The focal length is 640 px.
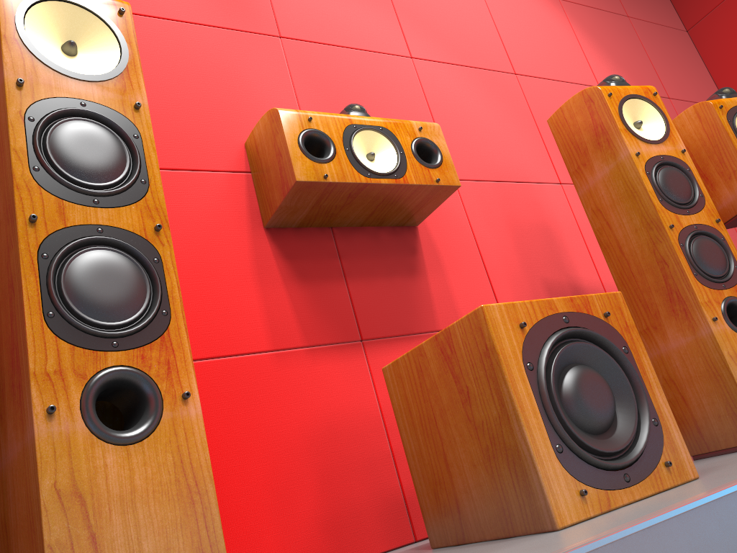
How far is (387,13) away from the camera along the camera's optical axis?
7.50 ft

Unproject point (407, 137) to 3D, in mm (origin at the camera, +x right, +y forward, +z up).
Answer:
(105, 1714, 374)

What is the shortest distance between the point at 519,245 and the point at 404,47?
81cm

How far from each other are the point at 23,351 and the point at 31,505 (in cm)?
18

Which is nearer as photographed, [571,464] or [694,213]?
[571,464]

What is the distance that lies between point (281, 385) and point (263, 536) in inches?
13.0

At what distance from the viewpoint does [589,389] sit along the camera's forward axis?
3.54ft

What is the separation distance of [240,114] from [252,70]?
18 cm

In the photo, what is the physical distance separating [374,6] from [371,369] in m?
1.36

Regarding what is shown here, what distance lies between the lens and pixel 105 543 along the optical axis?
712 millimetres

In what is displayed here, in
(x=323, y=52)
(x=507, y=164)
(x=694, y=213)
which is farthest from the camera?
(x=507, y=164)

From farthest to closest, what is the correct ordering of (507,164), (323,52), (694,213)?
(507,164) → (323,52) → (694,213)

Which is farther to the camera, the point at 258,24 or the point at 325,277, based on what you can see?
the point at 258,24

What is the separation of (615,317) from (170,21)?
1431 millimetres

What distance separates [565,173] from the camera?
2380 millimetres

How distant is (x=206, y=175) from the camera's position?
164 cm

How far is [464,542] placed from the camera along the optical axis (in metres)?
1.12

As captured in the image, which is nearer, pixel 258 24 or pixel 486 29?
pixel 258 24

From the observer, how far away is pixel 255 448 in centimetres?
140

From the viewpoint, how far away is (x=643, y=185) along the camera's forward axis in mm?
1645

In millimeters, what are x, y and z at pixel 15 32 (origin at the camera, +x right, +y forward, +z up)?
(-509, 920, 351)

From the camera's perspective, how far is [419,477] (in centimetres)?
123

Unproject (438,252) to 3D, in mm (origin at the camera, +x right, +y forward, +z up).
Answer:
(210, 1909, 72)
